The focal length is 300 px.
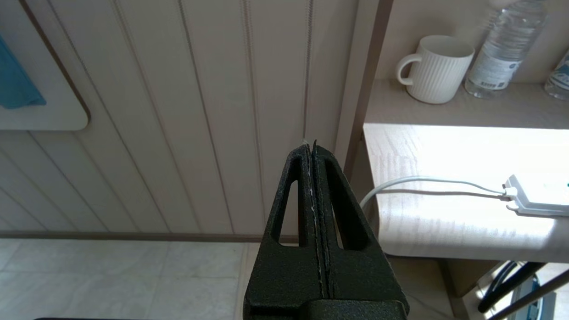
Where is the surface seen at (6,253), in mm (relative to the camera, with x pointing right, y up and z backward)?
(-1037, -348, -1085)

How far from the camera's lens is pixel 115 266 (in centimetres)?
102.7

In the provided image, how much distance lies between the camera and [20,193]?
92.5cm

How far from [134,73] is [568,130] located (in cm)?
81.0

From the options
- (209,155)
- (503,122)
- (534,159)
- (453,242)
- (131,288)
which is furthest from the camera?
(131,288)

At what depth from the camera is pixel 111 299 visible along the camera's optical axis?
3.138 feet

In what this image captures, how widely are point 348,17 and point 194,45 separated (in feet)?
0.978

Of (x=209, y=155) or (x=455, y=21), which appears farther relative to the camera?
(x=209, y=155)

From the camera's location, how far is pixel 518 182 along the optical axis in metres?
0.380

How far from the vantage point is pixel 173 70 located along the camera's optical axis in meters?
0.623

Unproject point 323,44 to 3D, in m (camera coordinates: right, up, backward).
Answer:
(0.075, 0.223, -0.580)

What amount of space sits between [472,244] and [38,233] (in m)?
1.384

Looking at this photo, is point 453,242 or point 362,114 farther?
point 362,114

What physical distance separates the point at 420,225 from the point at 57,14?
2.319 feet

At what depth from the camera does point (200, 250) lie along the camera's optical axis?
3.498ft

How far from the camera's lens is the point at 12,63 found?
0.594 m

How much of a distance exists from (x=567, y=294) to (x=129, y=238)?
5.080ft

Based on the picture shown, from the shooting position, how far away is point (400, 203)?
38.8 cm

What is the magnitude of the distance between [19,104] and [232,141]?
469 millimetres

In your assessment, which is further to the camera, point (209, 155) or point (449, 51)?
point (209, 155)

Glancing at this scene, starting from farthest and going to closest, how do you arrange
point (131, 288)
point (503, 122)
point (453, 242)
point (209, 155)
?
point (131, 288)
point (209, 155)
point (503, 122)
point (453, 242)

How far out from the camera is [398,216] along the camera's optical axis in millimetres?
379

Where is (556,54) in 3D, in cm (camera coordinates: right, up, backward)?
(50.4, 19.6, -55.0)
